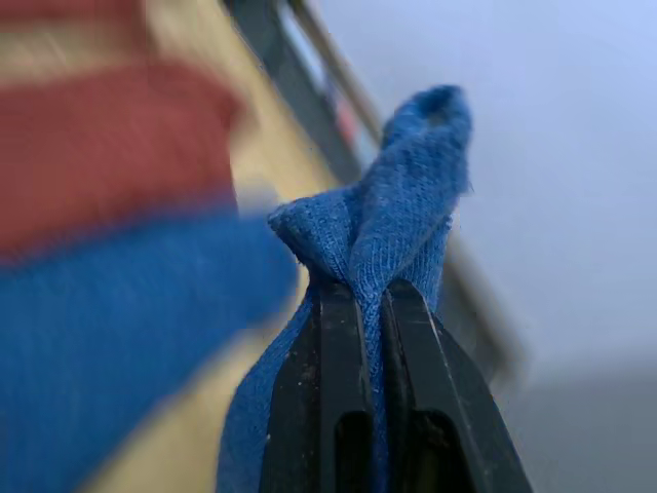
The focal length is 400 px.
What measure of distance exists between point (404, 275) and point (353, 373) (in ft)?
0.135

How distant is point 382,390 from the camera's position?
0.074 meters

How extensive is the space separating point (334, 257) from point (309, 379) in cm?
3.3

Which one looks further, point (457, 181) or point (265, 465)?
point (457, 181)

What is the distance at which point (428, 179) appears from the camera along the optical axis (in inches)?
4.05

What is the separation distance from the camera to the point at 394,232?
9.3 centimetres

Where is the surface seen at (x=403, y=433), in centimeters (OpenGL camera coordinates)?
(1.2, -3.0, -6.3)

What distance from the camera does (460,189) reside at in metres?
0.109

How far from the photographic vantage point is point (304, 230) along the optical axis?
0.098 metres

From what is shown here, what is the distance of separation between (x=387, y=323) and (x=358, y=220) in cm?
3.2

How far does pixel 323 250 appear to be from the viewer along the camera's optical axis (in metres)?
0.095

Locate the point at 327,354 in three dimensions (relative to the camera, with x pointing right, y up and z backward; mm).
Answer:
(0, -19, -68)

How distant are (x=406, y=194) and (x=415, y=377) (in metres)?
0.049

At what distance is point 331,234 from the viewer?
97 millimetres

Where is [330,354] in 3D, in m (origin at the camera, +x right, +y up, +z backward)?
(0.000, -0.019, -0.068)

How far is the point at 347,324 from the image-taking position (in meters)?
0.075

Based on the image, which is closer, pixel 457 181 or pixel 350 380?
pixel 350 380

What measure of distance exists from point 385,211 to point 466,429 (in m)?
0.052

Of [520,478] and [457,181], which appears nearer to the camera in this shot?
[520,478]

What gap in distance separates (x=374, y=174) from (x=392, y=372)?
5.4 centimetres

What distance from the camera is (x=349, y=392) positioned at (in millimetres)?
62
